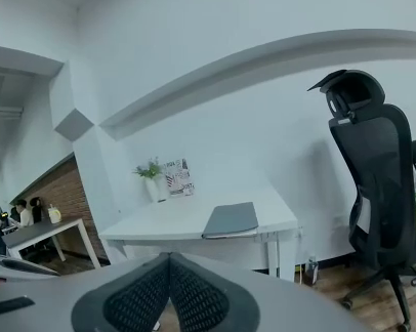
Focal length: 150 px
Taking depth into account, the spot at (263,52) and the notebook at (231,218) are 94.9 cm apart.
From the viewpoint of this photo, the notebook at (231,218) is 49.6 cm away.
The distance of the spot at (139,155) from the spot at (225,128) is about 68.3 cm.
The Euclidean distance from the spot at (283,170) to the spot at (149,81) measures 100.9 cm.
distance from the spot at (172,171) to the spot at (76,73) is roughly 117.3 cm
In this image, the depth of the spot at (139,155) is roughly 113.7 cm.
